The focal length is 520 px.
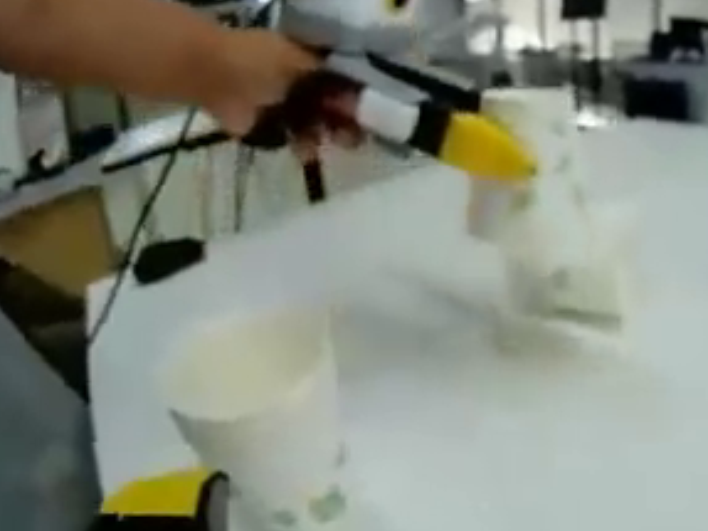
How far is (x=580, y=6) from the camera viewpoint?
4.019m

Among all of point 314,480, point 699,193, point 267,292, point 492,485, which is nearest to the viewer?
point 314,480

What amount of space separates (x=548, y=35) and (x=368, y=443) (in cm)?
623.4

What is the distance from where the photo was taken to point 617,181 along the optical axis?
2.175 ft

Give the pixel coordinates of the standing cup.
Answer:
(265, 406)

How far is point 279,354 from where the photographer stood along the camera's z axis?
22.9 centimetres

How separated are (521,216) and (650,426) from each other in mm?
140

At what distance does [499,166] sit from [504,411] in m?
0.143

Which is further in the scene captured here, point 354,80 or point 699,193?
point 699,193

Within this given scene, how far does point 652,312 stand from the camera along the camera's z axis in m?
0.349

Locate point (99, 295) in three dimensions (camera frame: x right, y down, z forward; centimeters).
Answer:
(-32.1, 3.7, 59.3)

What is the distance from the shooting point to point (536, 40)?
551.3cm

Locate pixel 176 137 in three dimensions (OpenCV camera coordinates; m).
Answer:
(-0.249, -0.164, 0.664)

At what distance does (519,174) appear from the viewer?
25.6cm

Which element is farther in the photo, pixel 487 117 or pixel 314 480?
pixel 487 117

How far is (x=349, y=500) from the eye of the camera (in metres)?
0.254

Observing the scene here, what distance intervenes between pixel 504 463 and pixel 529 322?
0.148 meters

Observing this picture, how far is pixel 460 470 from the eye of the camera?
0.840 ft
